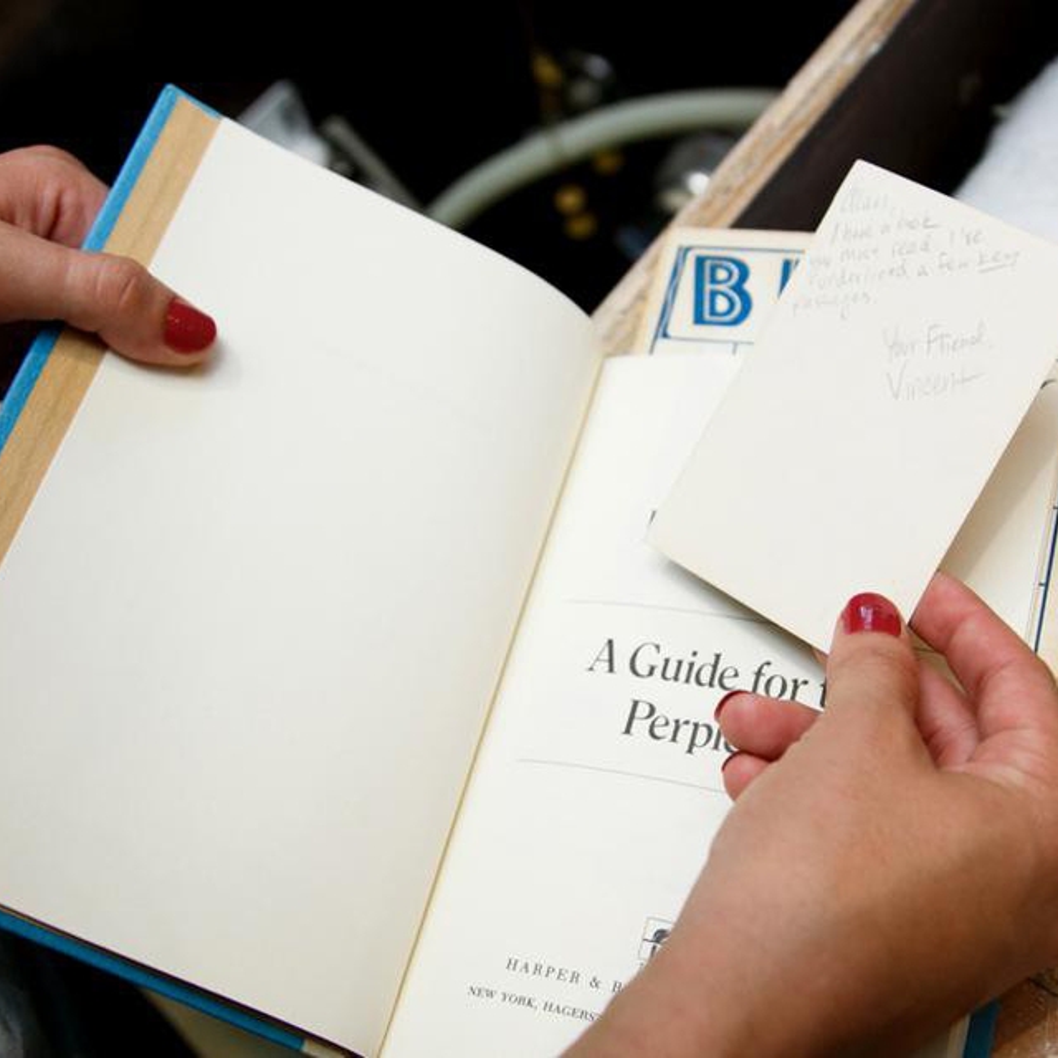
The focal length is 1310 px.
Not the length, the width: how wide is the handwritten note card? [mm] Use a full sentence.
The estimated width of the handwritten note card is 63 millimeters.
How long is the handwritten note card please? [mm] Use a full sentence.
The object referred to as the handwritten note card is roughly 109 millimeters long.
